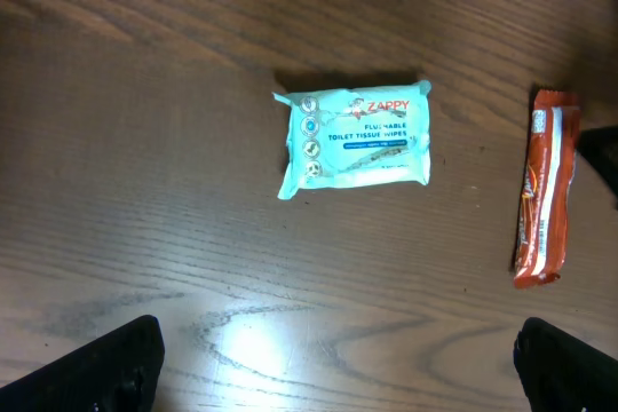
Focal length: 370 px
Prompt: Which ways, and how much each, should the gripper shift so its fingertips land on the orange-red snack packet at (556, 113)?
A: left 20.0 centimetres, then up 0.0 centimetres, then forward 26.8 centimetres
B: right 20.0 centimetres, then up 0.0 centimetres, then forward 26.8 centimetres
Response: B

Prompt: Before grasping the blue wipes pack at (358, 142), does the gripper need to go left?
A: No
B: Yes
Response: A

